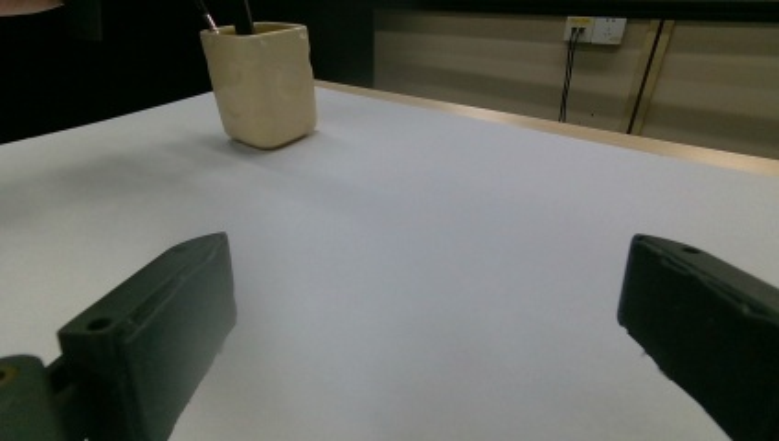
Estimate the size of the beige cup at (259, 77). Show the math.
True size ≈ 10.3 cm
Opposite edges: (254, 34), (268, 147)
Size in pixels = √((268 − 254)² + (147 − 34)²) = 114 px
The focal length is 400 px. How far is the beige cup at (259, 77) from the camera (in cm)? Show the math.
Depth = focal length × true size / size in pixels = 400 × 10.3 / 114 = 36.1 cm
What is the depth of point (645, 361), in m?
0.180
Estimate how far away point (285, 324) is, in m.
0.207
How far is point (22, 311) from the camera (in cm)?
22.1
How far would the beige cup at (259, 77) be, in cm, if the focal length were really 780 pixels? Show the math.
Depth = focal length × true size / size in pixels = 780 × 10.3 / 114 = 70.5 cm
